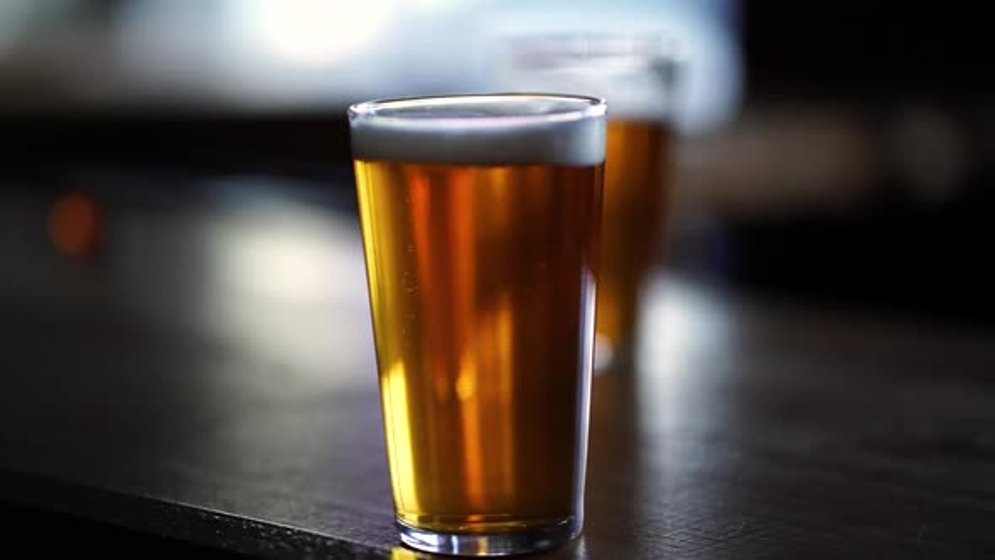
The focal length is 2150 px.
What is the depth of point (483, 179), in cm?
70.0
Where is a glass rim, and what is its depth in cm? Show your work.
Location: (469, 98)
Endpoints: (348, 112), (604, 105)
Size in the image = sqrt((604 - 348)^2 + (112 - 105)^2) = 256 px
Physical size ≈ 8.6 cm
Distance from the camera = focal length * physical size / size in the image = 2150 * 8.6 / 256 = 72.2 cm
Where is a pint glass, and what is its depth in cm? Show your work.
Location: (481, 311)
Endpoints: (478, 98), (491, 554)
Size in the image = sqrt((491 - 478)^2 + (554 - 98)^2) = 456 px
Physical size ≈ 15.1 cm
Distance from the camera = focal length * physical size / size in the image = 2150 * 15.1 / 456 = 71.2 cm
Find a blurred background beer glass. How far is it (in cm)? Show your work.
Location: (626, 156)
Endpoints: (599, 34), (629, 361)
Size in the image = sqrt((629 - 599)^2 + (361 - 34)^2) = 328 px
Physical size ≈ 15.9 cm
Distance from the camera = focal length * physical size / size in the image = 2150 * 15.9 / 328 = 104.2 cm
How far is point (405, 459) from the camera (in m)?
0.723
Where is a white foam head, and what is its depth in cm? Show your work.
Location: (481, 129)
Endpoints: (353, 132), (602, 129)
Size in the image = sqrt((602 - 353)^2 + (132 - 129)^2) = 249 px
Physical size ≈ 8.2 cm
Distance from the camera = focal length * physical size / size in the image = 2150 * 8.2 / 249 = 70.8 cm
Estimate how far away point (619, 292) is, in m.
1.055
